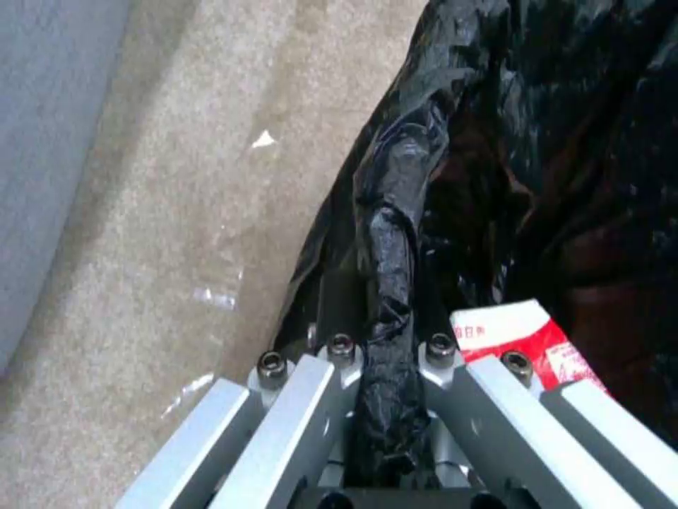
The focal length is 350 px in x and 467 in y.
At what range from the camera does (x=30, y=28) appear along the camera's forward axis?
0.250 m

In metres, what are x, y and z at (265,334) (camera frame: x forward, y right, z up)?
(0.372, -0.080, -0.061)

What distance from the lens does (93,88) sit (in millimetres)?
357

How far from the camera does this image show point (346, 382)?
0.287ft

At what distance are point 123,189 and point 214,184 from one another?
9.3 cm

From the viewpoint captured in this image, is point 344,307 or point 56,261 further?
point 56,261

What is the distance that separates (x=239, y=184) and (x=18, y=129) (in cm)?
19.6

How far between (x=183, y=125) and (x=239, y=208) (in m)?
0.104

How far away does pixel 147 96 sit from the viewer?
1.359 feet

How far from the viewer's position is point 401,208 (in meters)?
0.110

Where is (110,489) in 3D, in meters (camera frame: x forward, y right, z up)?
(0.296, -0.197, -0.149)

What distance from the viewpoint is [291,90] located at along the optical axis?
475 mm

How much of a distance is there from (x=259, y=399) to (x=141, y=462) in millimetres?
293

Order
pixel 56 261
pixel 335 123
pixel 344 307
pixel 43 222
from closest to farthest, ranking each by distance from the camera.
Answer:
1. pixel 344 307
2. pixel 43 222
3. pixel 56 261
4. pixel 335 123

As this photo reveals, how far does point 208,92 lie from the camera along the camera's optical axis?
1.438 feet

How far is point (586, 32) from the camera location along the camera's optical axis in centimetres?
16.0

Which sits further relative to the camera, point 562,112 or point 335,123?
point 335,123
